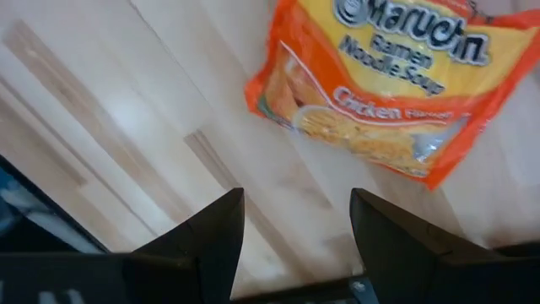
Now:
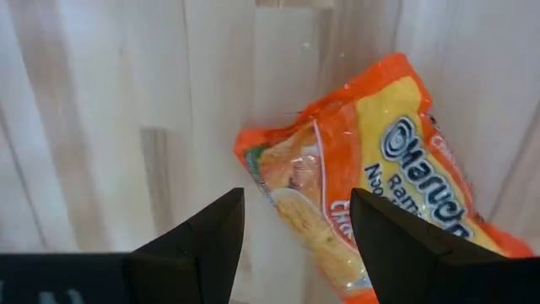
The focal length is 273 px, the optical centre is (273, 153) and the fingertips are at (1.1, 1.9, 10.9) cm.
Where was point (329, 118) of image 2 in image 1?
[288, 29]
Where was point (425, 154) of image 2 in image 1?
out of view
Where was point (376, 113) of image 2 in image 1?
out of view
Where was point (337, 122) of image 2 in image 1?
[294, 27]
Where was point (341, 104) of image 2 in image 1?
[290, 10]
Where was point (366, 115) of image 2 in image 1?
[310, 3]
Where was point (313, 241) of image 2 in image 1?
[347, 139]
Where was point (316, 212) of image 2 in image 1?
[329, 111]
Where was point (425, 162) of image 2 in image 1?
[395, 5]
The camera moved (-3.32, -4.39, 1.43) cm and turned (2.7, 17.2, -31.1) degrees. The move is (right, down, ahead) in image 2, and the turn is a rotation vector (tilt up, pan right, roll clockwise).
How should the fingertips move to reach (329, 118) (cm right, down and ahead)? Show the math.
Match in image 1: (288, 29)
Lens distortion: small
With the camera's turn undone = (288, 29) rotated by (-2.7, -17.2, 31.1) degrees = (267, 48)
Disparity in y = 48 - 118 = -70 px
Pixels from centre = 48 - 153 = -105 px
Depth = (focal length * move down - pixels from centre * move ahead) / disparity = (273 * (-4.39) - (-105) * 1.43) / (-70) = (-1198.47 - (-150.15)) / (-70) = -1048.32 / (-70) = 15.0 cm
Right of the camera = (x - centre x) * depth / focal length = (329 - 273) * 15.0 / 273 = 3.1 cm
Down from the camera = (y - centre y) * depth / focal length = (118 - 153) * 15.0 / 273 = -1.9 cm
Offset = (right, down, depth) - fingertips = (3.1, -1.9, 15.0) - (1.1, 1.9, 10.9) = (2.0, -3.8, 4.1) cm
If I closed now, would that point be between the fingertips? no
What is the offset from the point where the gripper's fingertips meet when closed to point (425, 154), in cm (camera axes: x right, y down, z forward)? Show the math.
Match in image 1: out of view, so can't triangulate
Depth ~ 13.5 cm
Right of the camera = (x - centre x) * depth / focal length = (425 - 273) * 13.5 / 273 = 7.5 cm
Down from the camera = (y - centre y) * depth / focal length = (154 - 153) * 13.5 / 273 = 0.0 cm
Offset = (right, down, depth) - fingertips = (7.5, 0.0, 13.5) - (1.1, 1.9, 10.9) = (6.4, -1.9, 2.6) cm
If I closed now, would that point be between the fingertips? no
